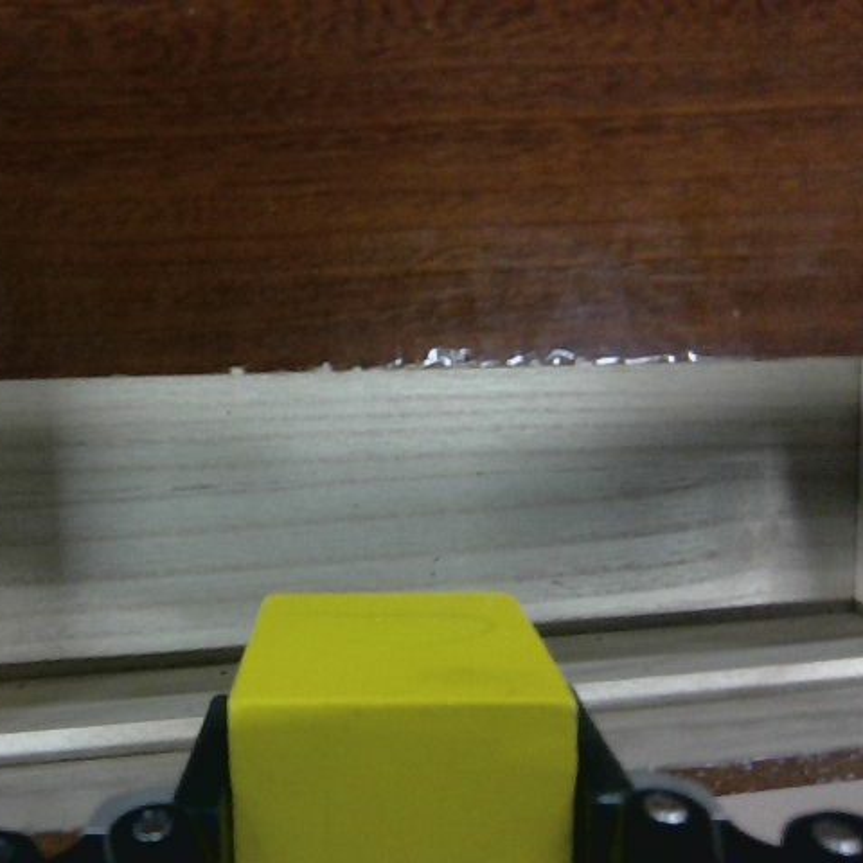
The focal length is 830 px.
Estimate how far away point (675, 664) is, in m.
0.25
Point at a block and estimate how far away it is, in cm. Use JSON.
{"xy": [403, 723], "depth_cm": 11.9}
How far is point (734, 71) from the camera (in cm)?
18.2
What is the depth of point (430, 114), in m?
0.17
